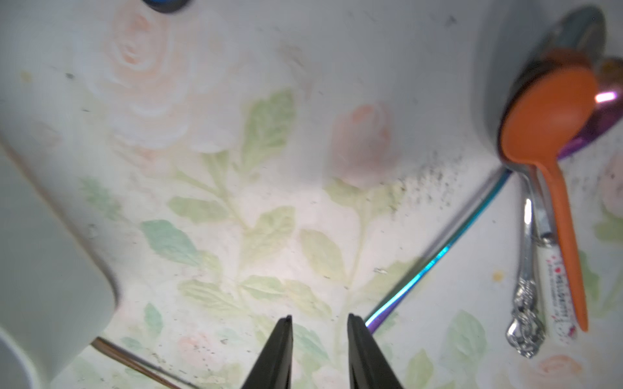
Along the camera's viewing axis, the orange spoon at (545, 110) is 10.2 centimeters out.
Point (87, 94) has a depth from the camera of 14.5 centimeters.
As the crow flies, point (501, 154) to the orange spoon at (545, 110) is 2.6 centimeters.
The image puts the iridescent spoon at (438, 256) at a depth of 15.3 centimeters.
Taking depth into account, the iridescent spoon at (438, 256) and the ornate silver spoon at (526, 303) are 7.4 centimeters apart.
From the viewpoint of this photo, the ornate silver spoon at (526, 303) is 15.6 centimeters away.
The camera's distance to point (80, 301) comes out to 16.2 centimeters.
